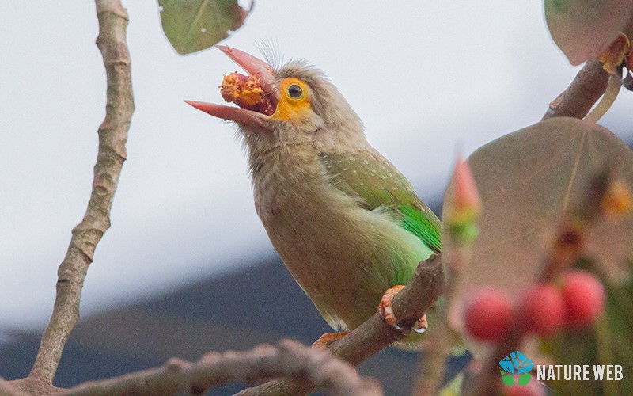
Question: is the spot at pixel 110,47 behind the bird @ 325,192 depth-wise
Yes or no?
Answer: No.

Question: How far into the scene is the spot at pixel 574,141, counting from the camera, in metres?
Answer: Roughly 0.311 m.

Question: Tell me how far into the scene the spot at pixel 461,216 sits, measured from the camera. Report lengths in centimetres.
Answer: Roughly 22.9 cm.

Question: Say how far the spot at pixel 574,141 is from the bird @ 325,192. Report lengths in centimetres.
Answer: Roughly 21.5 cm.

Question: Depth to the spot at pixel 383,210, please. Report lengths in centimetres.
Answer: Roughly 53.1 cm.

